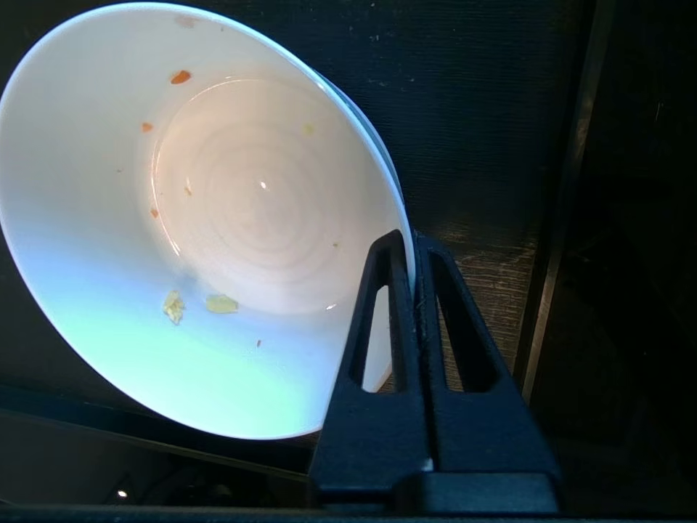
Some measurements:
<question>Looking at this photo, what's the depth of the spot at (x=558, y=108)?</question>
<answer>about 0.149 meters</answer>
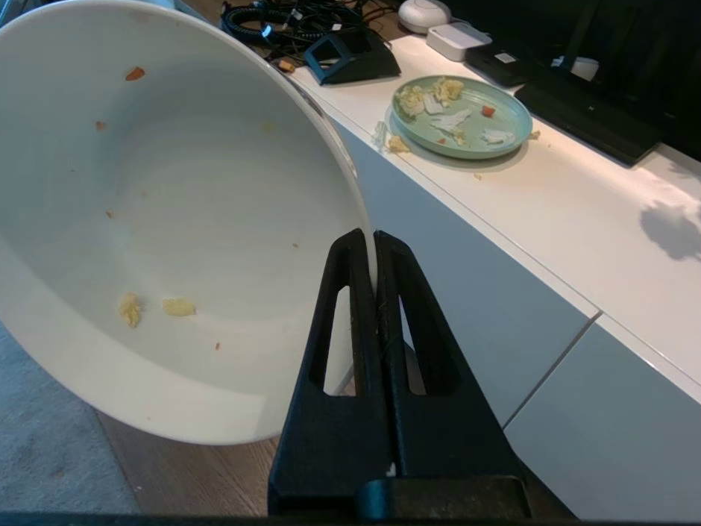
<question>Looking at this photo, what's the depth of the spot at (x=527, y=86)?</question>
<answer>about 0.770 meters</answer>
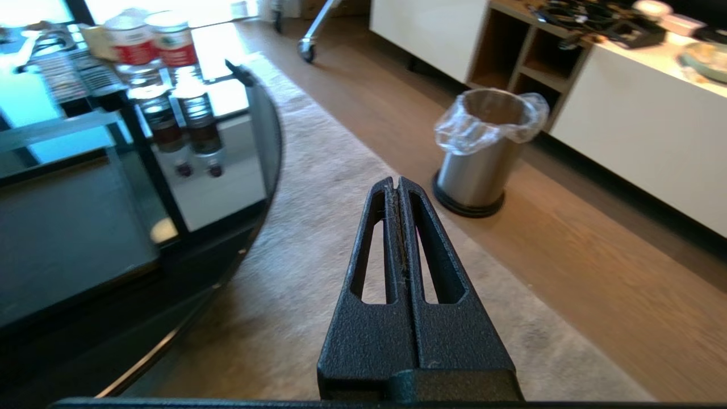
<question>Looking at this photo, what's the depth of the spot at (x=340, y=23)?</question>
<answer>about 2.046 meters</answer>
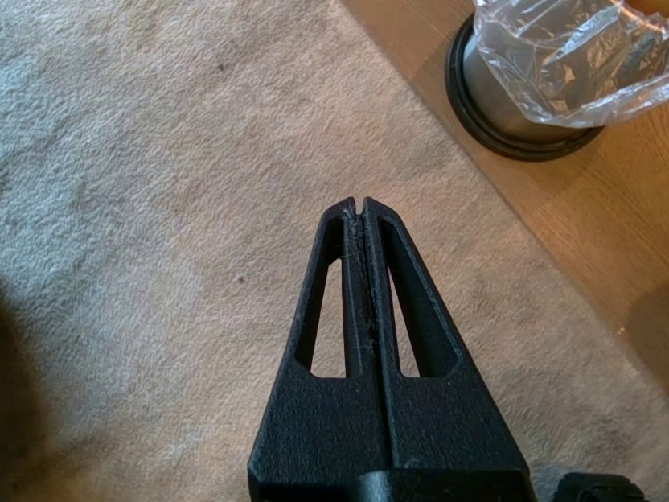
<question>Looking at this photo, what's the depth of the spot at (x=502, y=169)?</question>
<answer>about 0.709 meters</answer>
